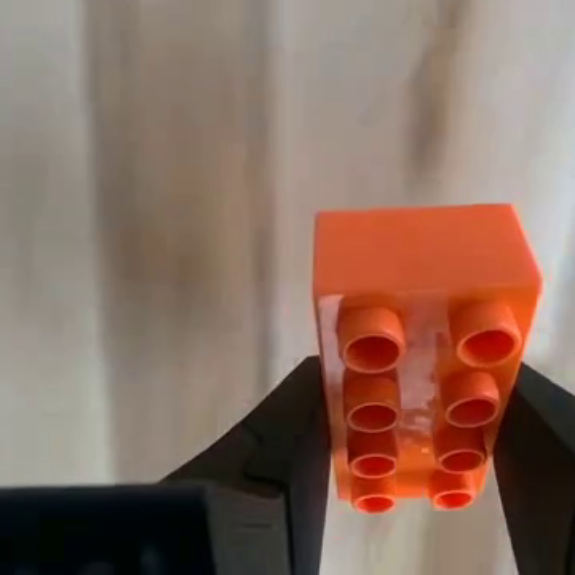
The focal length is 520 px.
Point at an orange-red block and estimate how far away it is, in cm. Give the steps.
Position in the image: (425, 270)
Endpoints: (323, 363), (521, 354)
Apparent span = sqrt((521 - 323)**2 + (363 - 354)**2) = 198 px
Real span ~ 2.8 cm
Distance from the camera = focal length * real span / apparent span = 520 * 2.8 / 198 = 7.4 cm
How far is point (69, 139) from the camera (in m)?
0.117
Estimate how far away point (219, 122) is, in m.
0.122
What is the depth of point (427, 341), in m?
0.074
